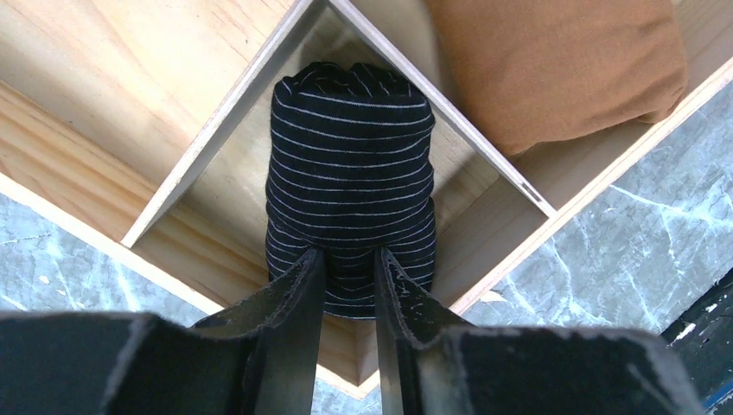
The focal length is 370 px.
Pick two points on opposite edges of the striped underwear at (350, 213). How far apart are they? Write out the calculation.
Actual size ≈ 8.6 cm
Edge pixels: (349, 317), (353, 66)
Size in pixels = √((353 - 349)² + (317 - 66)²) = 251 px
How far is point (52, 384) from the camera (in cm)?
3.0
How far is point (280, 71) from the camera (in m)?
0.153
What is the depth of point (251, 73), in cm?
10.9
